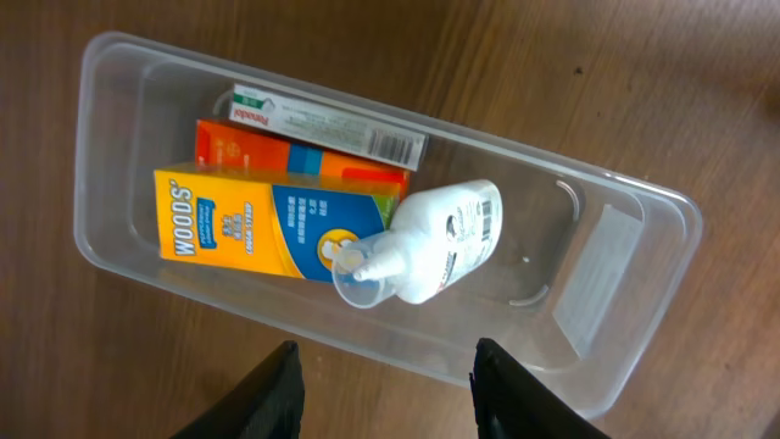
Input: If both were equally far from the lens, would the container @ (567, 296) block more of the view behind it than the big smooth white plastic bottle @ (405, 262)? Answer in JSON.
Output: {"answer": "yes"}
Input: In a right-to-left scan of the image, is the container @ (567, 296) met before or after the midpoint? Answer in JSON.
Output: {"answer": "before"}
Input: Would the container @ (567, 296) take up more room on the table than the big smooth white plastic bottle @ (405, 262)? Answer in JSON.
Output: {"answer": "yes"}
